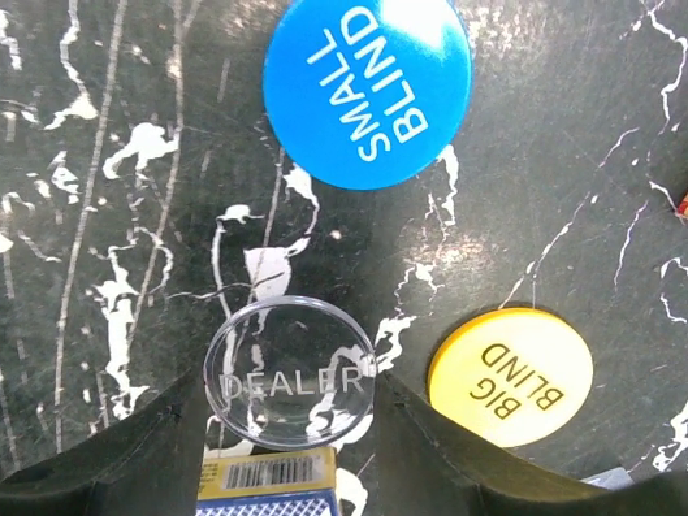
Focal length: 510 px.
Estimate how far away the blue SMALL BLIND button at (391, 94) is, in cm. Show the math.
Real size ≈ 5.0 cm
Edges: (263, 94), (470, 94)
Size in pixels = 470 − 263 = 207 px
Depth = focal length × real size / size in pixels = 510 × 5.0 / 207 = 12.3 cm
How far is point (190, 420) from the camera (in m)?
0.103
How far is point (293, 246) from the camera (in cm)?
14.7
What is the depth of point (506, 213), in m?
0.141
